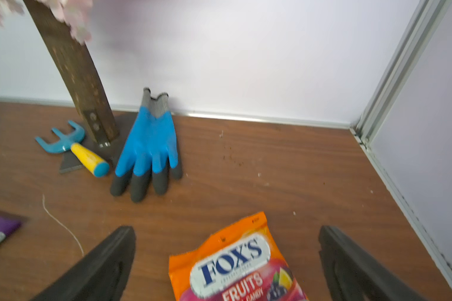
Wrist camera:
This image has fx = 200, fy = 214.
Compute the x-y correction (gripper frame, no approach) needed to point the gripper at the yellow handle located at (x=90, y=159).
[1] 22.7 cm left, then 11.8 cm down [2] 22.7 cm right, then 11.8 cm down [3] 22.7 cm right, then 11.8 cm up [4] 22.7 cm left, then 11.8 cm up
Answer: 1
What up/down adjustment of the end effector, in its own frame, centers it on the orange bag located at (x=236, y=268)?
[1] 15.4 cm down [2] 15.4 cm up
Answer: 1
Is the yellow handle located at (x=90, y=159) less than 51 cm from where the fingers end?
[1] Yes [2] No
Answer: 1
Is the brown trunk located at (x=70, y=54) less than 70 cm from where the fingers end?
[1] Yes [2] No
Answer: 1
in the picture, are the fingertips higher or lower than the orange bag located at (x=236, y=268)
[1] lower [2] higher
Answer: 2
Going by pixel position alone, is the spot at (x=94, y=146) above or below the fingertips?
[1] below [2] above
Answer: 2
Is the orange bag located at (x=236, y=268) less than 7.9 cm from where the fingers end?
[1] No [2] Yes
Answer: 1
